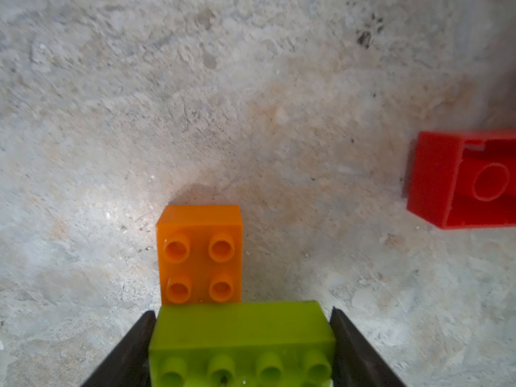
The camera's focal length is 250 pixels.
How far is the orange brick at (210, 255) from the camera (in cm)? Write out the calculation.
Actual span: about 3.0 cm
Endpoints: (158, 255), (242, 255)
Span in pixels = 242 - 158 = 84 px
Distance from the camera = focal length * actual span / span in pixels = 250 * 3.0 / 84 = 8.9 cm
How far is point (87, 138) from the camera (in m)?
0.103
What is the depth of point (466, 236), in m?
0.117
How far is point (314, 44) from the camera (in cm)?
9.6
